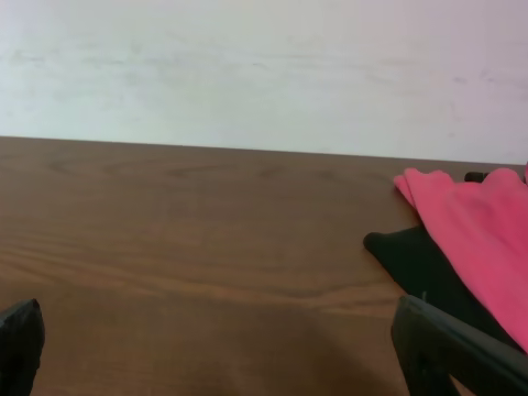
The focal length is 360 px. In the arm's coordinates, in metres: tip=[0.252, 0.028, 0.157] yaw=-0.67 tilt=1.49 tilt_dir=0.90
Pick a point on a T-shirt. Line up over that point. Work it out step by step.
T-shirt: at (504, 237)
Where the gripper would land: below the picture
Gap right in the picture ~ 0.297 m
Gap up in the picture ~ 0.238 m
Picture right, in the arm's axes = (cos(yaw), sin(yaw)) = (cos(-0.67), sin(-0.67)) = (0.784, -0.621)
Picture up, in the arm's axes = (-sin(yaw), cos(yaw)) = (0.621, 0.784)
Move = gap right * picture right + gap up * picture up = 0.297 * (0.784, -0.621) + 0.238 * (0.621, 0.784) = (0.381, 0.002) m
Target = tip + move = (0.252, 0.028) + (0.381, 0.002) = (0.633, 0.030) m
Length of the move = sqrt(0.381**2 + 0.002**2) = 0.381 m
Lined up to begin with (within 0.02 m)? 0.381 >= 0.02, so no
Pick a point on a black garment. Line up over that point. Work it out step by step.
Black garment: at (421, 270)
Where the gripper would land: below the picture
Gap right in the picture ~ 0.199 m
Gap up in the picture ~ 0.206 m
Picture right, in the arm's axes = (cos(yaw), sin(yaw)) = (cos(-0.67), sin(-0.67)) = (0.784, -0.621)
Picture up, in the arm's axes = (-sin(yaw), cos(yaw)) = (0.621, 0.784)
Move = gap right * picture right + gap up * picture up = 0.199 * (0.784, -0.621) + 0.206 * (0.621, 0.784) = (0.284, 0.038) m
Target = tip + move = (0.252, 0.028) + (0.284, 0.038) = (0.536, 0.066) m
Length of the move = sqrt(0.284**2 + 0.038**2) = 0.287 m
Lined up to begin with (within 0.02 m)? 0.287 >= 0.02, so no
